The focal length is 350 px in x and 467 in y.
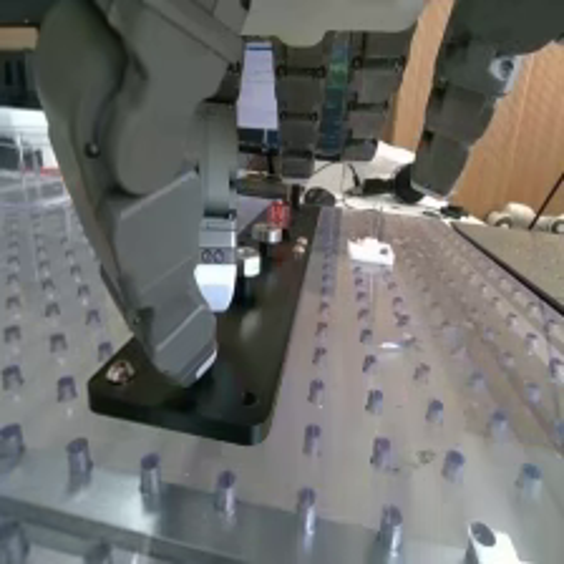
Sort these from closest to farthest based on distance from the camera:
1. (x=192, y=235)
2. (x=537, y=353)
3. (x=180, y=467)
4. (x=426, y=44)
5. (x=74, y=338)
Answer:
(x=192, y=235) < (x=180, y=467) < (x=74, y=338) < (x=537, y=353) < (x=426, y=44)

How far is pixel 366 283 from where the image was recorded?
0.255 meters

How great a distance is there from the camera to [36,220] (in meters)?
0.332

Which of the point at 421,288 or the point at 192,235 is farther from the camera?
the point at 421,288

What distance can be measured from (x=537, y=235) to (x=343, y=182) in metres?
0.832

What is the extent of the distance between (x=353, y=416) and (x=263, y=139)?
1.120 metres

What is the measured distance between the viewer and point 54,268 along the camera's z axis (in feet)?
0.768

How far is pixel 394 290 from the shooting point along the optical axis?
9.64 inches

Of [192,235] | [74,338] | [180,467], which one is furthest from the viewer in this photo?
[74,338]

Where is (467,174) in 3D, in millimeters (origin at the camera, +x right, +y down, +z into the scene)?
(1308, -574, 2472)

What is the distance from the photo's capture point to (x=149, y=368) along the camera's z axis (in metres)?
0.132

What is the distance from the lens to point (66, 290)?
0.205 m

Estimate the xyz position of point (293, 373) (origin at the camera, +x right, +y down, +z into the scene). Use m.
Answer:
(0.003, 0.031, 0.153)

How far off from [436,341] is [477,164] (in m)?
2.696

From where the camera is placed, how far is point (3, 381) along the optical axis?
0.430 ft

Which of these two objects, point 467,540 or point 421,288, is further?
point 421,288

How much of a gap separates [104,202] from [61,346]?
0.117 metres

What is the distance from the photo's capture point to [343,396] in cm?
14.2

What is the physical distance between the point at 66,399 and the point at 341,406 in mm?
104

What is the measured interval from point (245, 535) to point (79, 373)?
0.093 m

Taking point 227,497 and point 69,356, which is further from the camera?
point 69,356

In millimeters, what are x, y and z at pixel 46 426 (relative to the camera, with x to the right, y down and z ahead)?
(-81, 37, 116)

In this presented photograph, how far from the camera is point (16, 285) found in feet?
0.676
